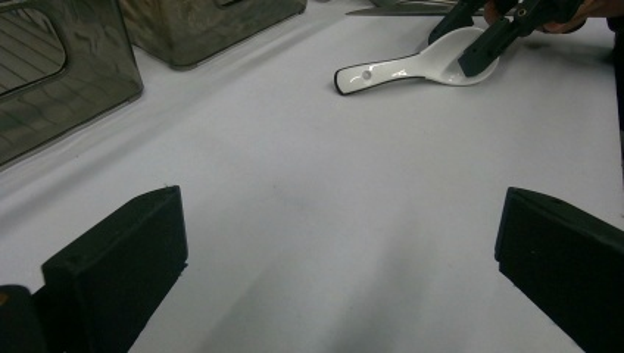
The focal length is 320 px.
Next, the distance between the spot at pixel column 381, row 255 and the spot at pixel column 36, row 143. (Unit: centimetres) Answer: That's roughly 17.1 centimetres.
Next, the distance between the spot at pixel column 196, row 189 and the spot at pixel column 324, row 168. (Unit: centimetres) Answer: That's roughly 6.6 centimetres.
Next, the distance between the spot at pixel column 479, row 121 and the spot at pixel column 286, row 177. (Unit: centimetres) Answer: That's roughly 14.5 centimetres.
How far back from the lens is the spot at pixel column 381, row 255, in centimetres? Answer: I'd say 14.4 centimetres.
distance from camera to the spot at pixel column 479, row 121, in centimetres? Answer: Around 22.0 centimetres.
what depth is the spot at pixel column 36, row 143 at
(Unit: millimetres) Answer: I'd say 151 millimetres.
